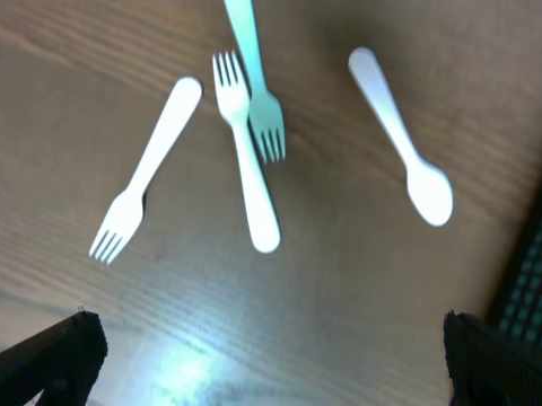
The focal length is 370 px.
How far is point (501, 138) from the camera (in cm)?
30.8
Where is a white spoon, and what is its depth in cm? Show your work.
Position in the image: (429, 185)
Opposite edges: (359, 48), (445, 222)
Span in the image = √((445 - 359)² + (222 - 48)²) = 194 px
True span ≈ 16.1 cm
Depth = focal length · true span / span in the image = 370 · 16.1 / 194 = 30.7 cm
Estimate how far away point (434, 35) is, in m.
0.31
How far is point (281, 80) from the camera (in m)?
0.31
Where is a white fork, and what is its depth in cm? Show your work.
Position in the image: (123, 218)
Opposite edges: (102, 261), (193, 77)
Span in the image = √((193 - 102)² + (261 - 77)²) = 205 px
True span ≈ 16.7 cm
Depth = focal length · true span / span in the image = 370 · 16.7 / 205 = 30.1 cm
